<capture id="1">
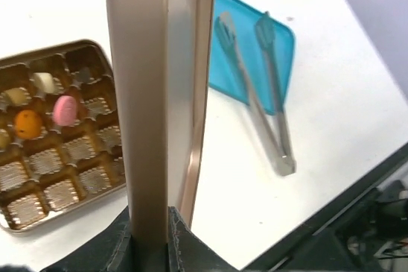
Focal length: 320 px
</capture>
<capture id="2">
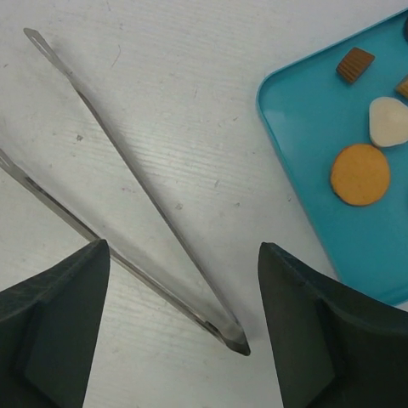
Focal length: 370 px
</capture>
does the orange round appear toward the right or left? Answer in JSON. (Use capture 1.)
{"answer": "left"}
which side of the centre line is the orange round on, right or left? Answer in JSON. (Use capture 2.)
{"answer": "right"}
